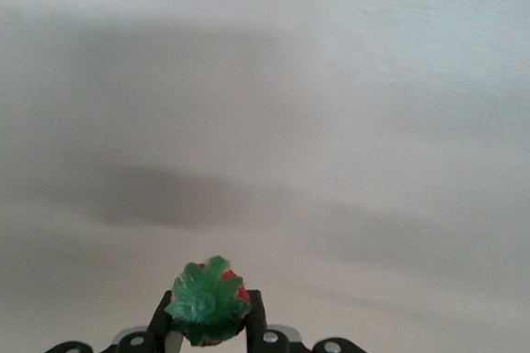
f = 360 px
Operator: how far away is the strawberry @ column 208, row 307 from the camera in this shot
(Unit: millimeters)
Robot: 132mm
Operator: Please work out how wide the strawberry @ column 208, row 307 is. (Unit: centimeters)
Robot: 2.9cm
